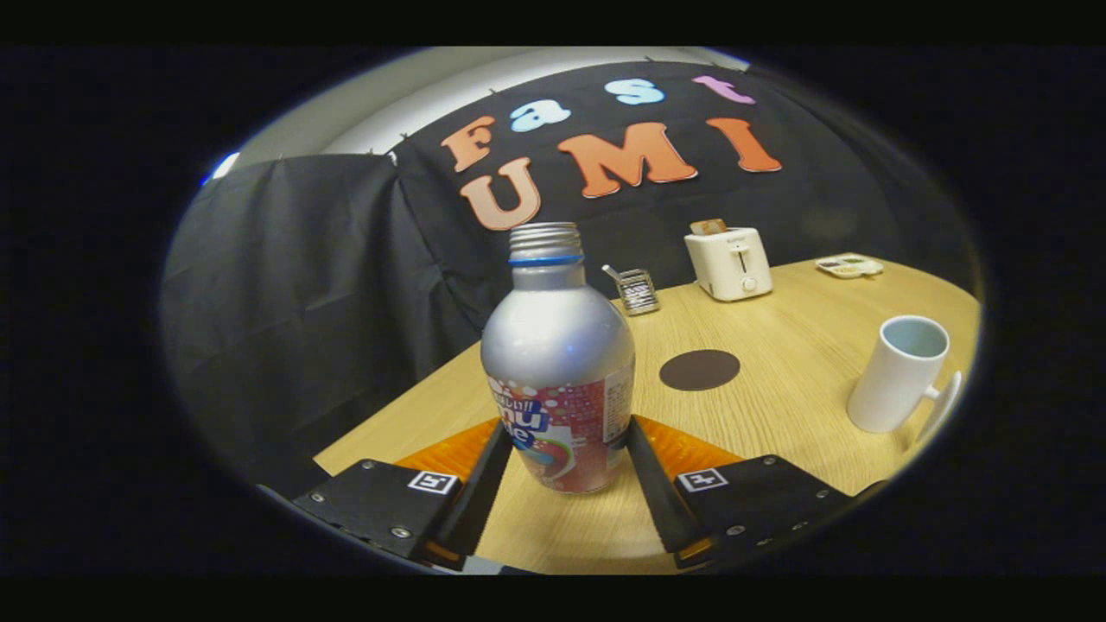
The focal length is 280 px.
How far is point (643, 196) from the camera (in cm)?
75.7
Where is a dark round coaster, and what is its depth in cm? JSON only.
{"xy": [701, 370], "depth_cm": 29.3}
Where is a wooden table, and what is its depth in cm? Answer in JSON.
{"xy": [778, 415], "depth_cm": 17.5}
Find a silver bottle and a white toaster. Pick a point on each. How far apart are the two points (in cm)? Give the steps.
Silver bottle: pixel (557, 345), depth ≈ 9.9 cm
White toaster: pixel (730, 263), depth ≈ 43.6 cm
Difference across the image ≈ 33.9 cm
Depth difference = 43.6 - 9.9 = 33.7 cm
Straight-line distance = √(difference across the image² + depth difference²) = √(33.9² + 33.7²) = 47.8 cm
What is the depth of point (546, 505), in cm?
16.1
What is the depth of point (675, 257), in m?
0.80
